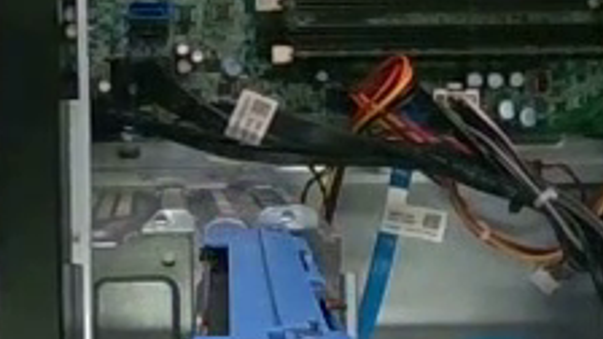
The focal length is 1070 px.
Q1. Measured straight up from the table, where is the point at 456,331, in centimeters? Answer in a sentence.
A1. It's 0.0 cm up.

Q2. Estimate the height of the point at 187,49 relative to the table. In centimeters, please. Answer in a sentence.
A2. It's 2.3 cm up.

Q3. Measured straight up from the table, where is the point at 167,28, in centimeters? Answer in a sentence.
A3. Its height is 2.1 cm.

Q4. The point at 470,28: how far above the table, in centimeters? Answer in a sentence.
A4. Its height is 2.1 cm.

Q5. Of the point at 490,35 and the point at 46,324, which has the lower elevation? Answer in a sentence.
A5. The point at 490,35 is lower.

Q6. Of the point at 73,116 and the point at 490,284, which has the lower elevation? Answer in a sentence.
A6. The point at 490,284 is lower.

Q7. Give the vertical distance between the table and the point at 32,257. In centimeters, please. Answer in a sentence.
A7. Its height is 17.2 cm.

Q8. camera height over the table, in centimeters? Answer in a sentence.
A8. It's 45.6 cm up.

